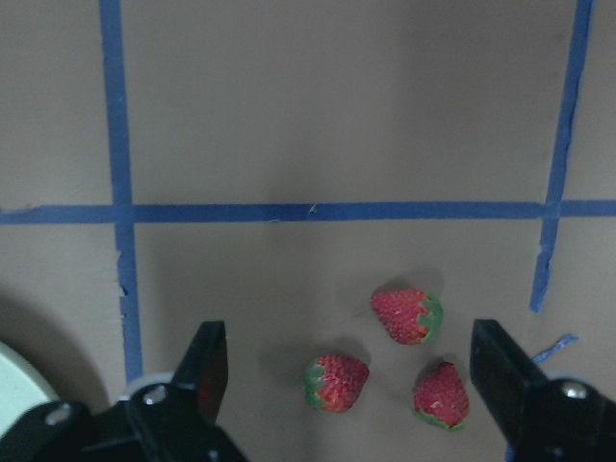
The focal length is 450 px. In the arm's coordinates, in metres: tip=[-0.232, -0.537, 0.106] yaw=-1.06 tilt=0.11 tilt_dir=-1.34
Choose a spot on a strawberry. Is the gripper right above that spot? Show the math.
Strawberry: pixel (334, 379)
Where the gripper would land: (321, 258)
Offset right in the picture ~ 0.004 m
Offset up in the picture ~ -0.061 m
Picture right, in the arm's axes = (cos(yaw), sin(yaw)) = (cos(-1.06), sin(-1.06)) = (0.489, -0.872)
Picture up, in the arm's axes = (-sin(yaw), cos(yaw)) = (0.872, 0.489)
Move = offset right * picture right + offset up * picture up = 0.004 * (0.489, -0.872) + (-0.061) * (0.872, 0.489) = (-0.051, -0.033) m
Goal = tip + move = (-0.232, -0.537) + (-0.051, -0.033) = (-0.283, -0.570) m
Distance to move = sqrt((-0.051)**2 + (-0.033)**2) = 0.061 m
Lined up (within 0.02 m)? 0.061 >= 0.02, so no
